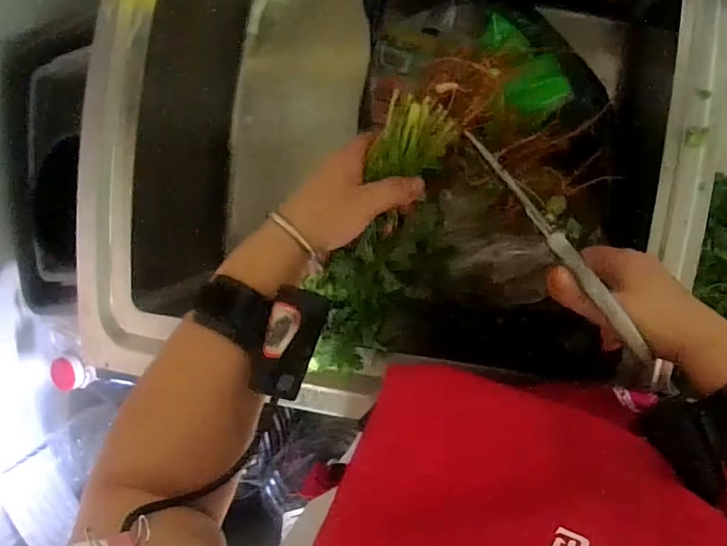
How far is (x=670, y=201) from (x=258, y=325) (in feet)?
1.136

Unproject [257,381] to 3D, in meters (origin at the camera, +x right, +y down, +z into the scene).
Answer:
(-0.067, 0.066, 0.336)

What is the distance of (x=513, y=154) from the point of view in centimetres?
48.1

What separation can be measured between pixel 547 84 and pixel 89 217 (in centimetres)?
48.4

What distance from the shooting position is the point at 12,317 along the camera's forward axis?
1.006 meters

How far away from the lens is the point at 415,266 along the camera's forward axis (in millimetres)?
486

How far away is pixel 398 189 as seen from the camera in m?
0.399

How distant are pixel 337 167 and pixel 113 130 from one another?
0.933 ft

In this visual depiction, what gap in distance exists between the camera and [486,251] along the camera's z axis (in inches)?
18.68

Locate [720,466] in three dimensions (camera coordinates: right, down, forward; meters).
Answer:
(0.228, 0.118, 0.281)

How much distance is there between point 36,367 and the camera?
3.238 ft

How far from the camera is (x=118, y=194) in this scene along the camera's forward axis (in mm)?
534

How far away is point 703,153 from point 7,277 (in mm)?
1193

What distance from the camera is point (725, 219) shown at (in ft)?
1.725

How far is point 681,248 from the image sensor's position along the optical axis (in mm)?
418

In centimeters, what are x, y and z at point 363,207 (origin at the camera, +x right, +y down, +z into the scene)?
(0.0, -4.8, 39.6)
